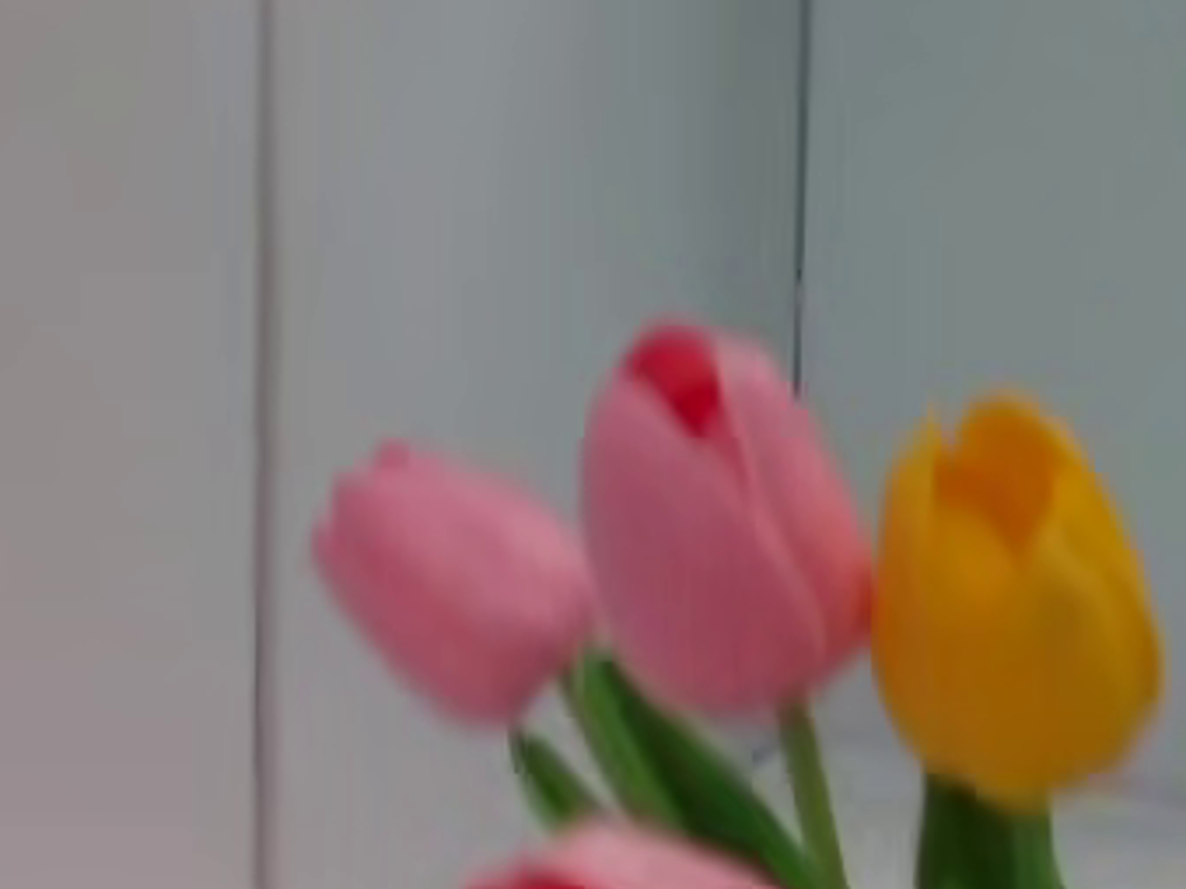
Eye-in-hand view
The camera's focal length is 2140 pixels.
### gripper aperture needed for the pink bud at column 729, row 551? Round it. Tell me briefly.
It's about 0.03 metres across.

### What is the true length of the pink bud at column 729, row 551, not its size in pixels? Round it. Tell me briefly.
0.05 metres.

### Guess how far the pink bud at column 729, row 551 is from the lens. Round it. Tell me briefly.
About 0.24 metres from the camera.

